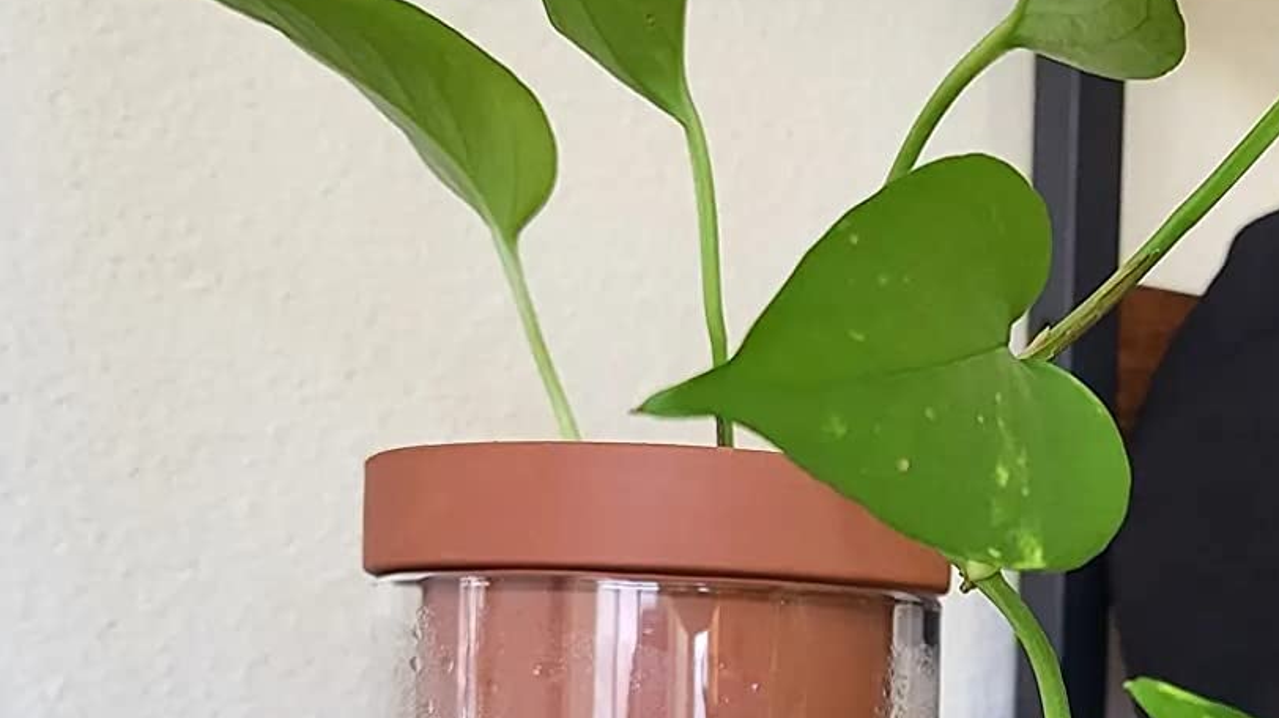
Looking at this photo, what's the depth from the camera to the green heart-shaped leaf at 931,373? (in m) I'd say 0.496 metres.
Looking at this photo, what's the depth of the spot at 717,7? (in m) I'd say 0.996 metres.
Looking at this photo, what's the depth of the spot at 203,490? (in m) I'd say 0.882 metres.
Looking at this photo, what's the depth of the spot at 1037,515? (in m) I'd say 0.511 metres.
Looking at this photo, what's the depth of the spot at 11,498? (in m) I'd say 0.848 metres.
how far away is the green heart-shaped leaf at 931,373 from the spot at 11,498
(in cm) Estimated: 43.8 centimetres.
